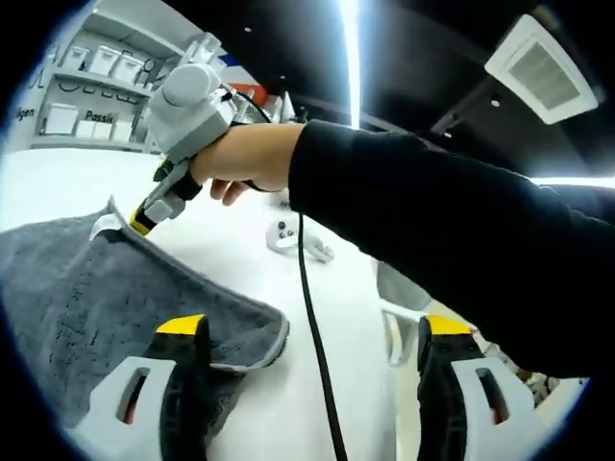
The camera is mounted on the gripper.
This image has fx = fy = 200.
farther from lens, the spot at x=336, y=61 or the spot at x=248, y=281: the spot at x=336, y=61
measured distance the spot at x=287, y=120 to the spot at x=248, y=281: 1.75 m
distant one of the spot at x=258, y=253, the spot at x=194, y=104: the spot at x=258, y=253
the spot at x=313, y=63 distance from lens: 2.55 m
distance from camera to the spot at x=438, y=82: 1.83 m
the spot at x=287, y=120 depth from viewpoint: 1.63 m
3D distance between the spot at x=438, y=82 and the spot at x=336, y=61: 1.56 m
